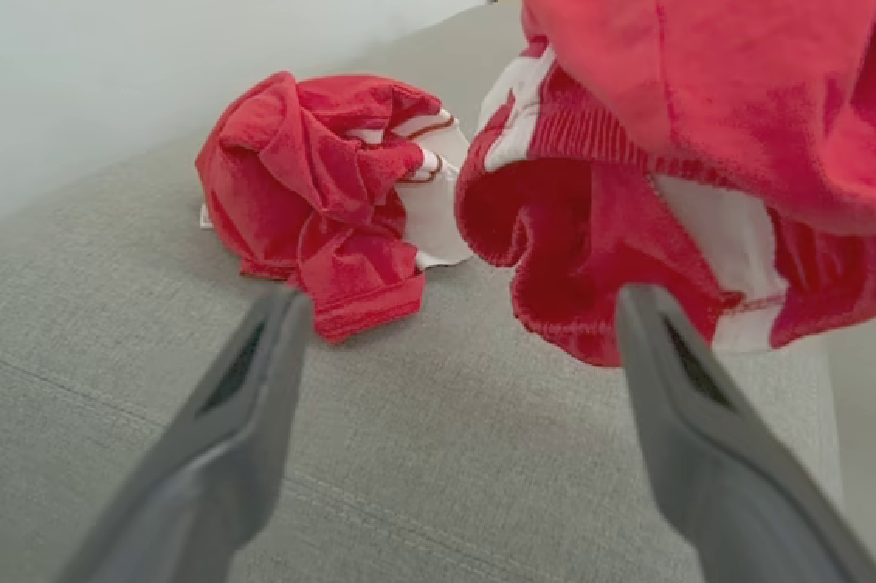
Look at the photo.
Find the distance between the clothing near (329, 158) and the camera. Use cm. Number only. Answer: 36.5
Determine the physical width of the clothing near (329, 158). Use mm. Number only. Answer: 133
